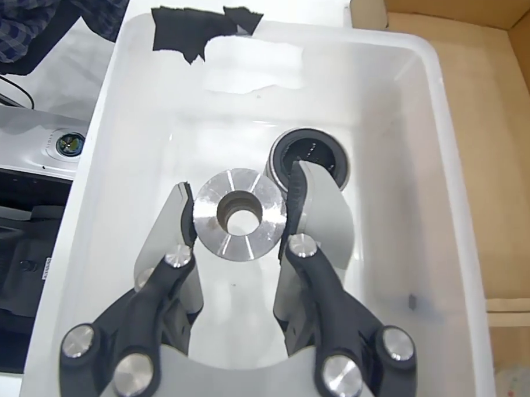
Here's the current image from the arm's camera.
From this photo, how wide is the silver disc?
I'd put it at 36 mm.
What's the straight distance from the silver disc near (x=260, y=234) over to the bin near (x=433, y=81)?
It's about 147 mm.
